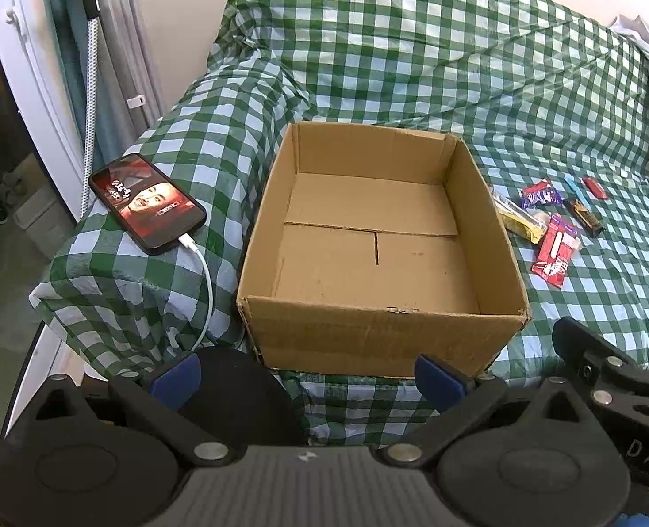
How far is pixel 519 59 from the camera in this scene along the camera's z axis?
584 millimetres

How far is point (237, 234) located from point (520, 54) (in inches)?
30.84

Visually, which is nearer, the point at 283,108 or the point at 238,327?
the point at 238,327

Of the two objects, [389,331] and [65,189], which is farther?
[65,189]

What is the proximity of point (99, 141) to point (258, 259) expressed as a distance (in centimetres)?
70.2

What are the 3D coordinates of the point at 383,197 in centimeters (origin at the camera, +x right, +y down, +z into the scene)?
(9.5, -10.6, 51.7)

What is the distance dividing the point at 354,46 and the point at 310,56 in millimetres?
104

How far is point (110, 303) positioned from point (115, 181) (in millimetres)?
137

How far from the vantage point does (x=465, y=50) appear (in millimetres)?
598

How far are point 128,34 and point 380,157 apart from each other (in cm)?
82.6

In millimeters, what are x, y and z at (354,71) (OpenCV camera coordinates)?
(73, -442, 663)

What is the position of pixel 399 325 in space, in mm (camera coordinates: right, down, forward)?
(67, 55, 284)

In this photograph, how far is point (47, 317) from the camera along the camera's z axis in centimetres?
26.5

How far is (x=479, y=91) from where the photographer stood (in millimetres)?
639

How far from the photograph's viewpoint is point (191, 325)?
0.998 ft

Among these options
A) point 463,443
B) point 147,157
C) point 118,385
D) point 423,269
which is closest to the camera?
point 463,443

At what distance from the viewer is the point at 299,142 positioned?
50.8 centimetres

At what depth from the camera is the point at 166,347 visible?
324mm

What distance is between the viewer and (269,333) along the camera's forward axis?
31.1 centimetres

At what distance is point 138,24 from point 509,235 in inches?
44.16

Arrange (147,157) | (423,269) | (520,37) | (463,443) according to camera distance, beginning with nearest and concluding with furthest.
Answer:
(463,443) < (147,157) < (423,269) < (520,37)

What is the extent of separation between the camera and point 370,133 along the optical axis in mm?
487
